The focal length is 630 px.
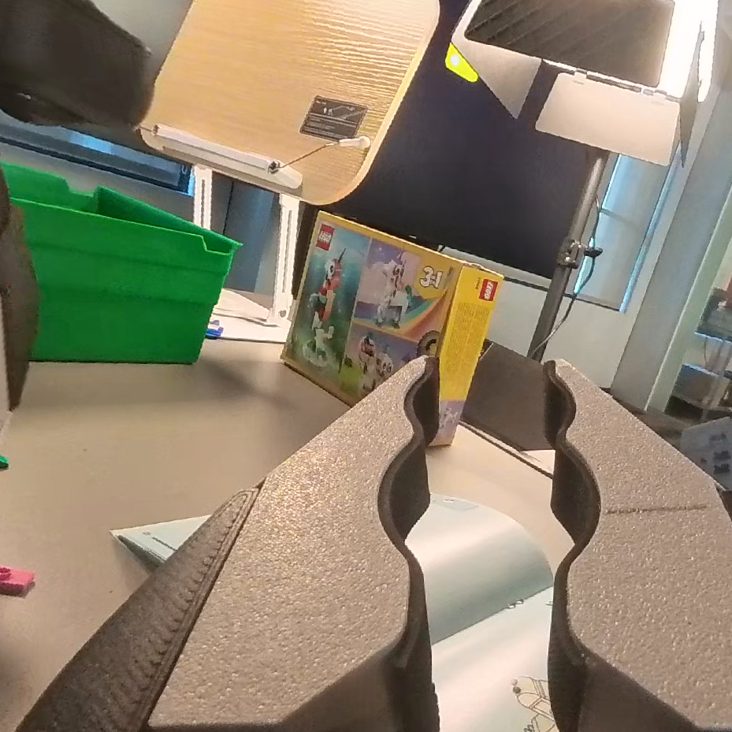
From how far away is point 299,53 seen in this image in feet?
2.293

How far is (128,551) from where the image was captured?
0.276m

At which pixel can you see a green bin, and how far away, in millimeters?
(105, 288), 473 millimeters

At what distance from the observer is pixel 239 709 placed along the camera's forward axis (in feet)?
0.218

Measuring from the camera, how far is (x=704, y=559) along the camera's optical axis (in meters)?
0.073

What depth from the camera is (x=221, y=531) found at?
92mm

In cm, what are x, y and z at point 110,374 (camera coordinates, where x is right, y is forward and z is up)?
(-16.3, 47.8, -1.3)

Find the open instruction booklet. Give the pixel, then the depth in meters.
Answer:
(490, 632), 0.259 meters

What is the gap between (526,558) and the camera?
31.1cm

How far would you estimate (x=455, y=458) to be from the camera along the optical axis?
1.569ft

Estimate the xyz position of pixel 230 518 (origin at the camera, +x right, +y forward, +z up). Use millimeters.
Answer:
(-18, 94, -23)

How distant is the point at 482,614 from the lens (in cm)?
27.3
